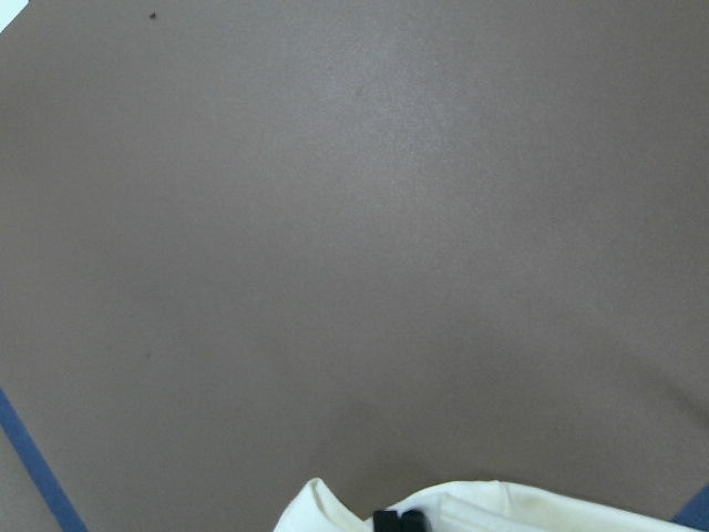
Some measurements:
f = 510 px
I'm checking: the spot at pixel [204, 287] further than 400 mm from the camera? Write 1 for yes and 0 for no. 0
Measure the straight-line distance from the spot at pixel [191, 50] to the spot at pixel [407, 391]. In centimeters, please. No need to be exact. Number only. 20
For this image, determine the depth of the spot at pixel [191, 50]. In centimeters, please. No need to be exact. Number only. 26
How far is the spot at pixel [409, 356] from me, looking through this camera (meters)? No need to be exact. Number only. 0.21
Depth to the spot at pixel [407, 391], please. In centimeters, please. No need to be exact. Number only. 20
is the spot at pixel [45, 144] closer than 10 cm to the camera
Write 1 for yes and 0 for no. 0
